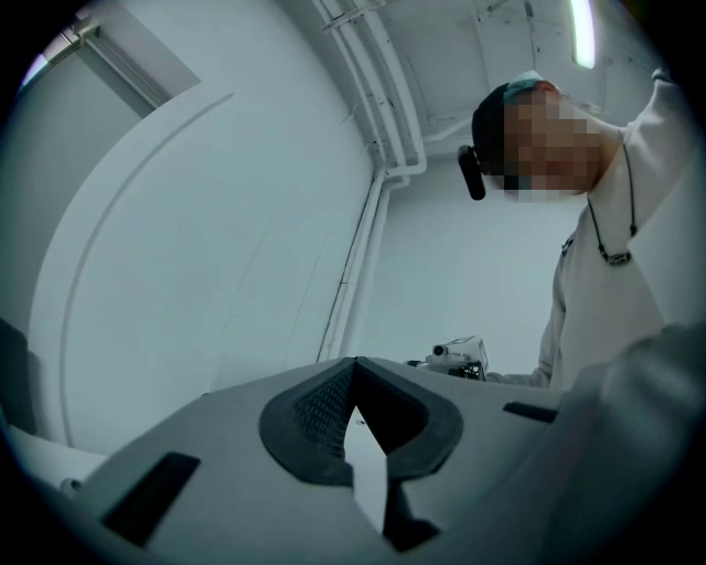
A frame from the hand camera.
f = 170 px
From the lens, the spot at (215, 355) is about 0.422m away.
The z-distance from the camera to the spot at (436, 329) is 0.979m.
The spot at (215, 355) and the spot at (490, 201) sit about 2.037m from each other.
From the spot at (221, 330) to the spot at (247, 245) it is 0.305m.
